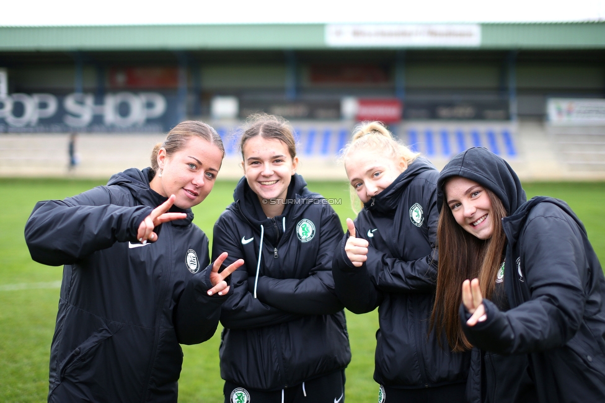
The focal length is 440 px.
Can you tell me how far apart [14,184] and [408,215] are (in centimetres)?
2065

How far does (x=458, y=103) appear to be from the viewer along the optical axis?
25797mm

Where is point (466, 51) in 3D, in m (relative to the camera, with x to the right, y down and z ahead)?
(10.10, -9.26, 27.16)

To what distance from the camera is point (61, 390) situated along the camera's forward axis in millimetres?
2113

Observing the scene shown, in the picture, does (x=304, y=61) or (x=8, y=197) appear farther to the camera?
(x=304, y=61)

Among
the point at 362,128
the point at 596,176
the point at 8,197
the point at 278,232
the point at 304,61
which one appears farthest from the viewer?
the point at 304,61

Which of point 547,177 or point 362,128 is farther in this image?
point 547,177

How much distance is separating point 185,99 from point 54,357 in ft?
88.2

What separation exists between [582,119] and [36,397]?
97.9 ft

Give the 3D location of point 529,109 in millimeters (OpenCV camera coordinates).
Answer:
(14195, -5767, 27609)

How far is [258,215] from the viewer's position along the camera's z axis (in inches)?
106

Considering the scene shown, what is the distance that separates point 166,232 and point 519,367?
1825 millimetres

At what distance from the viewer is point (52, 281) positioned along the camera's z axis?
6.82 meters

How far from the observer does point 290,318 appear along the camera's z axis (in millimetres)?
2523

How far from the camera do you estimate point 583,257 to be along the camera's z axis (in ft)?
5.54

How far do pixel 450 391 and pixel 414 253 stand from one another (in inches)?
29.6

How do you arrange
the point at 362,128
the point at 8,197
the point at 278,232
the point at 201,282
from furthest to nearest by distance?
the point at 8,197 > the point at 362,128 > the point at 278,232 > the point at 201,282

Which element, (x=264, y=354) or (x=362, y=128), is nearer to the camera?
(x=264, y=354)

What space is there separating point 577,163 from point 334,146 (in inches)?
527

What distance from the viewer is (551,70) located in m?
27.4

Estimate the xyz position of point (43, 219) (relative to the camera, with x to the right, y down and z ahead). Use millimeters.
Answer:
(-1133, 80, 1924)

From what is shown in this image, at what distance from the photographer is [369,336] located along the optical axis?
5.05 meters

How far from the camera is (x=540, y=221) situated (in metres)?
1.76
